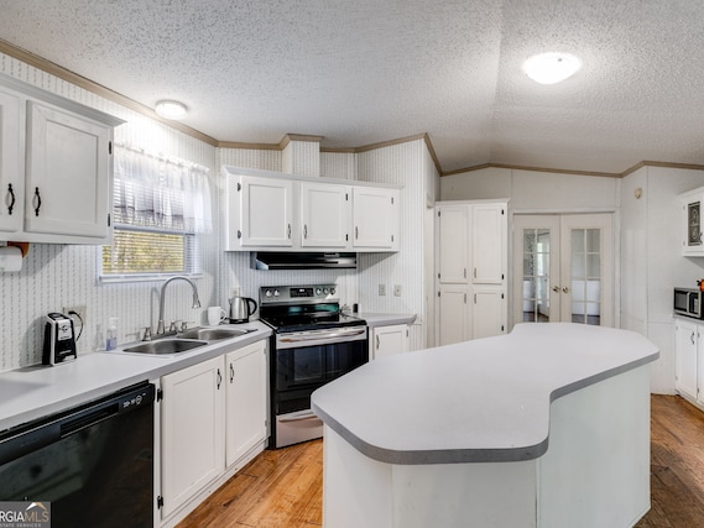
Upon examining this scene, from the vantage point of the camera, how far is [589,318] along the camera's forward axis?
460 centimetres

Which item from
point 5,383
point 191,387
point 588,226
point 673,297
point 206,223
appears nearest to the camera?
point 5,383

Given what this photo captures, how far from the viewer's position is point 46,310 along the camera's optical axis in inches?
82.1

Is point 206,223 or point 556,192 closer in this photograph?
point 206,223

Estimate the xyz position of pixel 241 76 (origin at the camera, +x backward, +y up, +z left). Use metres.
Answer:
(-2.34, 1.13, 0.65)

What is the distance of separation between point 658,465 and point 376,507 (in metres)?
2.62

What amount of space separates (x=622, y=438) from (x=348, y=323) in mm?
1926

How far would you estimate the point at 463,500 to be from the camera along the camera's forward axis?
1036 mm

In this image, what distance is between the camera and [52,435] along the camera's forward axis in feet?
4.81

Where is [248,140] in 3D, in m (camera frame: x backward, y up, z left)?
(-3.49, 1.11, 0.92)

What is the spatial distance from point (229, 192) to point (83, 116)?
1.24 m

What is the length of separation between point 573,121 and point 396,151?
1.51 meters

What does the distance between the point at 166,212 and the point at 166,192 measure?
5.6 inches

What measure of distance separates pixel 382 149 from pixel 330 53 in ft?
5.63

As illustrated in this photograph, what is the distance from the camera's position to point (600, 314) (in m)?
4.56

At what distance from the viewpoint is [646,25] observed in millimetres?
1733

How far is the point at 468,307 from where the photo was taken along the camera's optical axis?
4278 mm

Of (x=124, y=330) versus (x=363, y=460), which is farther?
(x=124, y=330)

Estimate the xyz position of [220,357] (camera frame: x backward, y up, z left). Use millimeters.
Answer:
(-2391, -573, 796)

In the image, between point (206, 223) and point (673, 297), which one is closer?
point (206, 223)

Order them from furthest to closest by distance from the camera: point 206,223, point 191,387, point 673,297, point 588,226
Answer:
point 588,226 → point 673,297 → point 206,223 → point 191,387

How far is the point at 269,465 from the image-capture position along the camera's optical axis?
2.71 m

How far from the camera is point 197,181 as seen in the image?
310cm
